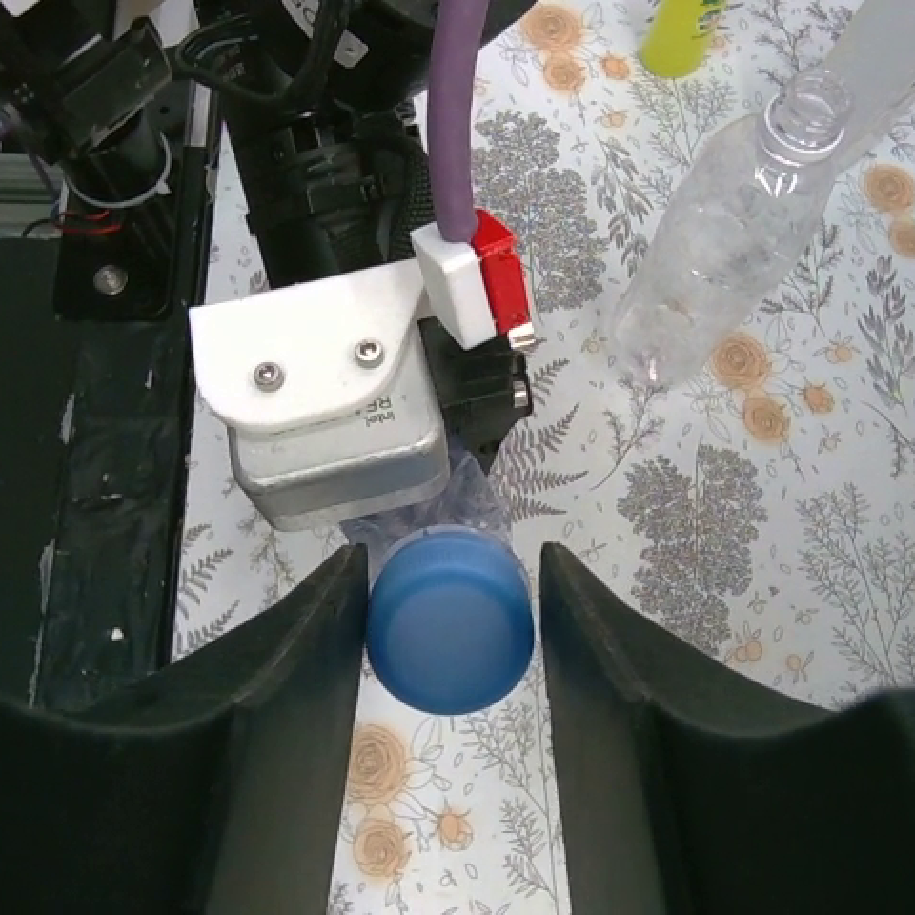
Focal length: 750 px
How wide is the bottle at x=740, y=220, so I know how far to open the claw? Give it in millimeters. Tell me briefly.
For the bottle at x=740, y=220, the width is 63 millimeters.
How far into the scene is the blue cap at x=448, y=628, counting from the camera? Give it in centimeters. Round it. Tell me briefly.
The blue cap at x=448, y=628 is at a depth of 14 centimeters.
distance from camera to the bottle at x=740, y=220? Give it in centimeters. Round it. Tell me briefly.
The bottle at x=740, y=220 has a depth from the camera of 32 centimeters.
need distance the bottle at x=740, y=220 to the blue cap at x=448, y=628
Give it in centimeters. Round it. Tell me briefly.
The estimated distance from the blue cap at x=448, y=628 to the bottle at x=740, y=220 is 26 centimeters.
